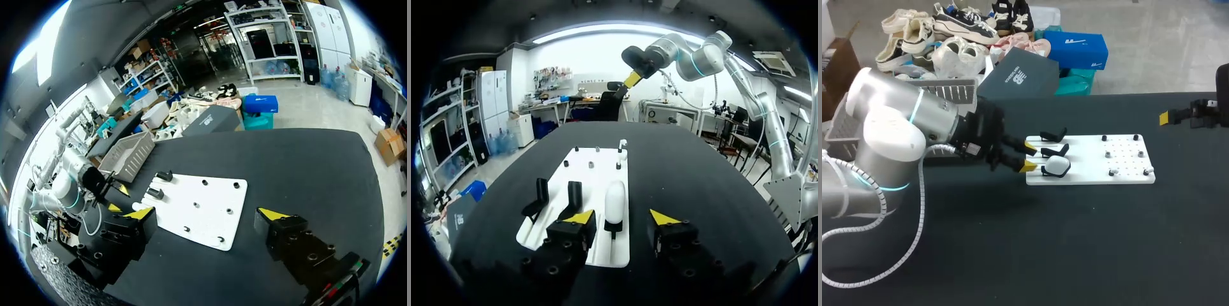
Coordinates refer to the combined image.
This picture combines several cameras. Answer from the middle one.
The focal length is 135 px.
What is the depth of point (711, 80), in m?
2.470
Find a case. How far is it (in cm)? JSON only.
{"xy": [614, 201], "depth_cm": 14.2}
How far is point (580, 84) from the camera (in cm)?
267.7
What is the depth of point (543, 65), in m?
2.350
